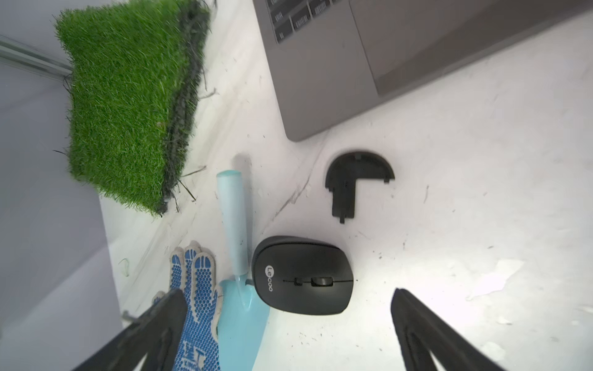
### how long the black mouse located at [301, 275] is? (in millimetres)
92 millimetres

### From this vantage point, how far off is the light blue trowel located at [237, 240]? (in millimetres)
213 millimetres

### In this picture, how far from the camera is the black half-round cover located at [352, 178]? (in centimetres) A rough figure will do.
18 centimetres

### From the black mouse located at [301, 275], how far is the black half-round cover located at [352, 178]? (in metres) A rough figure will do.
0.09 metres

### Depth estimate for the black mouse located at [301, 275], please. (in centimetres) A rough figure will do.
18 centimetres

